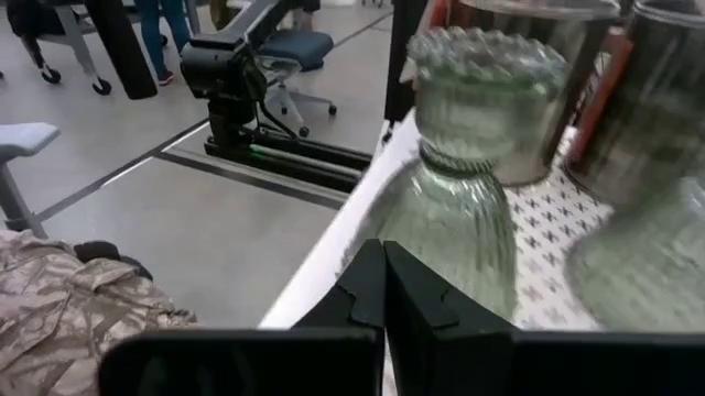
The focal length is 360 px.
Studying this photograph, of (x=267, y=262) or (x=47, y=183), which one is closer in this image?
(x=267, y=262)

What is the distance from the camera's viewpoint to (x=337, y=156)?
48.7 cm

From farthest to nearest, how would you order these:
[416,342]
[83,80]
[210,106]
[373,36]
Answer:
[373,36] → [83,80] → [210,106] → [416,342]

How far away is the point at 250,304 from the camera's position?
1.31 meters

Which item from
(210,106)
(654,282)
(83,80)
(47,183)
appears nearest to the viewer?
(654,282)

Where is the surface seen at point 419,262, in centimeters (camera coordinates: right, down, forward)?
(1.7, 1.6, 8.8)

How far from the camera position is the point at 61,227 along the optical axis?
5.308 feet

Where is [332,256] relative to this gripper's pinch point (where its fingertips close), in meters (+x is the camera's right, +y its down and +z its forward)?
(-0.019, 0.007, 0.044)

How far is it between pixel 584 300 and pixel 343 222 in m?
0.10

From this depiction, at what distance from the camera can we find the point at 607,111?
0.602ft

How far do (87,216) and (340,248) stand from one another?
197.2 cm

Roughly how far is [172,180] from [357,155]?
5.714 ft

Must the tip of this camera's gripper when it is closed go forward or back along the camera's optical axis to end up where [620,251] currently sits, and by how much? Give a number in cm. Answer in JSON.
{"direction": "forward", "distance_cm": 2.8}

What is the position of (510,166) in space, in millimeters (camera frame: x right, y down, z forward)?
(87, -16, 194)

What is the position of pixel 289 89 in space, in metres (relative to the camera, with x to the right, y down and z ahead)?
(-0.470, -0.817, 2.717)

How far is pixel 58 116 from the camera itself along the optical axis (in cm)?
254.7

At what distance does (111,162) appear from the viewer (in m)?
2.07

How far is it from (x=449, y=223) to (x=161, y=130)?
2.67 metres

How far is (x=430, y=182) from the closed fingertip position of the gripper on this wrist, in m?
0.03

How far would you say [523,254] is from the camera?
0.519ft

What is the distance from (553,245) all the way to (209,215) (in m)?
1.73

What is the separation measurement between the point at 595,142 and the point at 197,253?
1554 millimetres

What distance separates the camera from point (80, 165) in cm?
203.0

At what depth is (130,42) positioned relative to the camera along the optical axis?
1.108 feet

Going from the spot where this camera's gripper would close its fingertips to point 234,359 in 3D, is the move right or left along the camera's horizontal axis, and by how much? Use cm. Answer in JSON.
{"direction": "left", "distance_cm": 2.2}

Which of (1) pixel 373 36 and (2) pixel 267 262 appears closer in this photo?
(2) pixel 267 262

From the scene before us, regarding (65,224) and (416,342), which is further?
(65,224)
